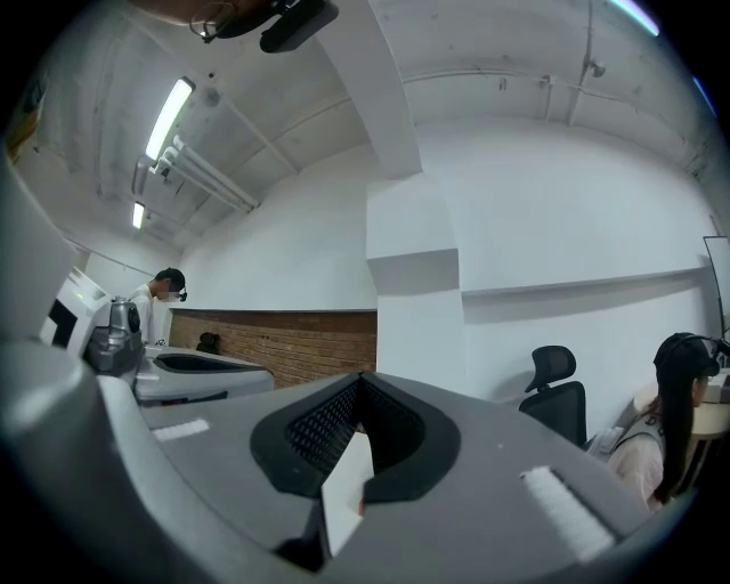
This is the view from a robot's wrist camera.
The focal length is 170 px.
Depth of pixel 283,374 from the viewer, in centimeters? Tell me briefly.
Pixel 283,374 appears at a camera distance of 124.6 cm.
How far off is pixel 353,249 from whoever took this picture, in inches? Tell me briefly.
Pixel 353,249 appears at a camera distance of 43.6 in.
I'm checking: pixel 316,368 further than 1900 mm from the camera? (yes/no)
No
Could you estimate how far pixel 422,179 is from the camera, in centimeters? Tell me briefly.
In this image, the depth of pixel 422,179 is roughly 80.4 cm.
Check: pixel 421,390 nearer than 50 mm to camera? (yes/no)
No
